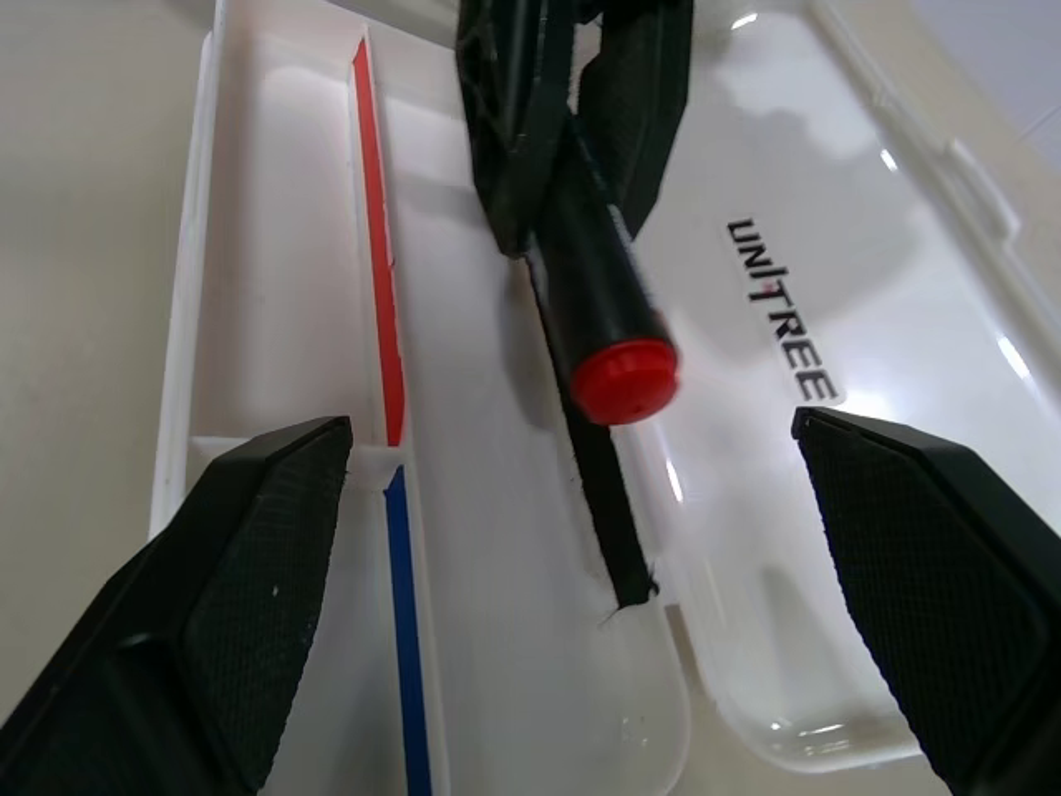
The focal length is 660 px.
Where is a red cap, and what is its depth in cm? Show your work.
Position in the image: (627, 380)
Edges: (573, 397), (675, 368)
Apparent size = sqrt((675 - 573)^2 + (397 - 368)^2) = 106 px
Actual size ≈ 1.6 cm
Distance = focal length * actual size / apparent size = 660 * 1.6 / 106 = 10.0 cm
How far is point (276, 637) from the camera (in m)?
0.07
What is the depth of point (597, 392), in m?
0.10
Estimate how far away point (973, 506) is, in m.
0.07
